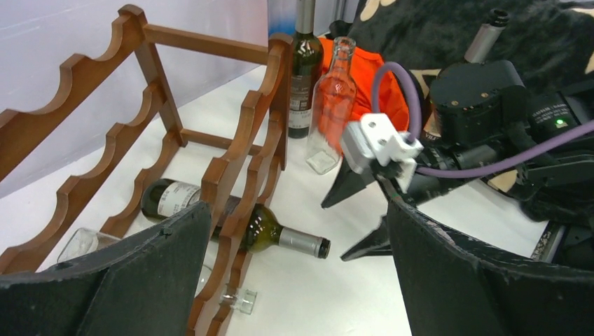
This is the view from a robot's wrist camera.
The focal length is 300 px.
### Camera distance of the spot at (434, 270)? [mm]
I'd say 96 mm.

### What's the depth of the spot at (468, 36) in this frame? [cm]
Estimated at 52.1 cm.

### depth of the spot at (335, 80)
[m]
Estimated at 0.433 m.

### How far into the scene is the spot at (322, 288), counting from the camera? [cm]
Maybe 45.7 cm.

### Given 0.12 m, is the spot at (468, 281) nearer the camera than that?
yes

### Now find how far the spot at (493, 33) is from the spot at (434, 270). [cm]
About 44.3 cm, straight-line.

